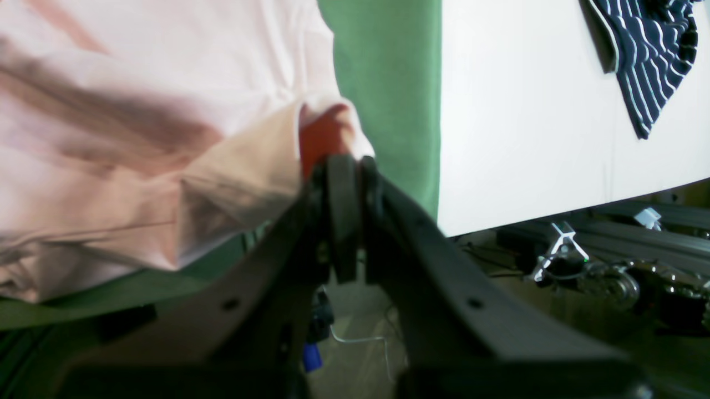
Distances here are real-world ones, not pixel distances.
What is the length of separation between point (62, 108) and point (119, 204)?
0.208ft

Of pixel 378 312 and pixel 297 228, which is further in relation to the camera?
pixel 378 312

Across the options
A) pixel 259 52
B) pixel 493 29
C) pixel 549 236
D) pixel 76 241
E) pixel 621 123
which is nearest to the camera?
pixel 76 241

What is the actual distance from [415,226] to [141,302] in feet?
0.712

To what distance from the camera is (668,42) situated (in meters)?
0.440

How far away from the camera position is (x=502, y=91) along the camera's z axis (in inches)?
12.46

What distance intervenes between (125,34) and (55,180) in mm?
100

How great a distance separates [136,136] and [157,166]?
22 millimetres

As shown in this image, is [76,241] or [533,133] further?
[533,133]

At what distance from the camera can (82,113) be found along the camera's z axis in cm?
18.1

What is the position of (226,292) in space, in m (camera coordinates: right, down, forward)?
(-0.027, 0.019, 0.062)

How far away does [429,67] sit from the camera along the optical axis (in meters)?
0.260

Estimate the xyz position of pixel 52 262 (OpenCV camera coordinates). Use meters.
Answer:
(-0.186, 0.038, 0.184)

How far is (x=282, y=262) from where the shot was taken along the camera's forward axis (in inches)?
2.78

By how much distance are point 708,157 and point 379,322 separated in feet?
3.237

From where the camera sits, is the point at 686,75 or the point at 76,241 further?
the point at 686,75

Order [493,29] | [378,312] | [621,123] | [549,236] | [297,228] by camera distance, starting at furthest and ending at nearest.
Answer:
1. [378,312]
2. [549,236]
3. [621,123]
4. [493,29]
5. [297,228]

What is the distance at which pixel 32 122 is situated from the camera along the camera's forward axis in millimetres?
173

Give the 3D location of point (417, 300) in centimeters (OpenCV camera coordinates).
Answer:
(1.5, 2.4, 7.3)

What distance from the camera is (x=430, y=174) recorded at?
10.75 inches

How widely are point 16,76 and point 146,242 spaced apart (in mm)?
116

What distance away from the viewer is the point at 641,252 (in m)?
0.510

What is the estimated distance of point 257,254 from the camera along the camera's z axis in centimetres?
7.4
